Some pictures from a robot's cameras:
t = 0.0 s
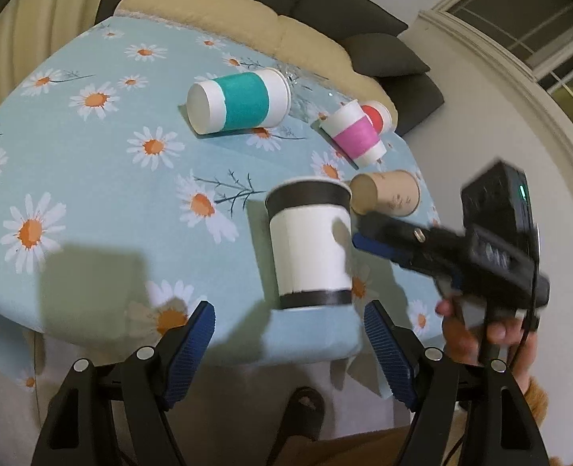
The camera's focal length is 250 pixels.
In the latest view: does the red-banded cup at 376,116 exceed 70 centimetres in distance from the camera no
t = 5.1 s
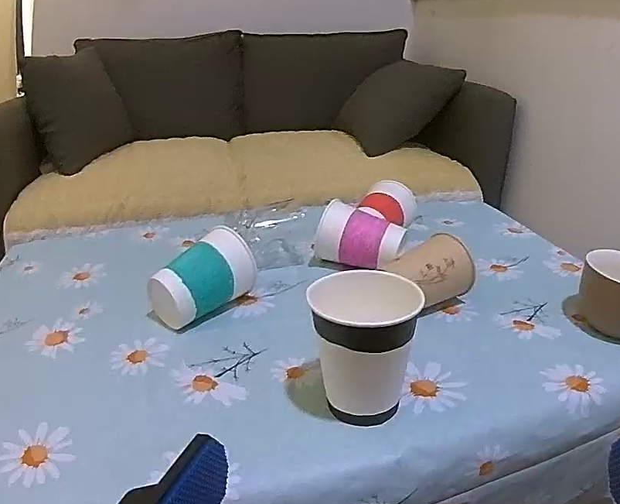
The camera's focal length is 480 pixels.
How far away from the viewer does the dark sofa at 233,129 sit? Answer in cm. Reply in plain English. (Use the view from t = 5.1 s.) 148.9 centimetres.
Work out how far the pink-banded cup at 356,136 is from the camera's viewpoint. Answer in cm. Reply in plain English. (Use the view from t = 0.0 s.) Somewhere near 32.4 centimetres.
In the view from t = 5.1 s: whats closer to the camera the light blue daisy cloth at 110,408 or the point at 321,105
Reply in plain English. The light blue daisy cloth at 110,408 is closest.
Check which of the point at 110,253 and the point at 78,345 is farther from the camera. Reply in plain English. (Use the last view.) The point at 110,253 is further.
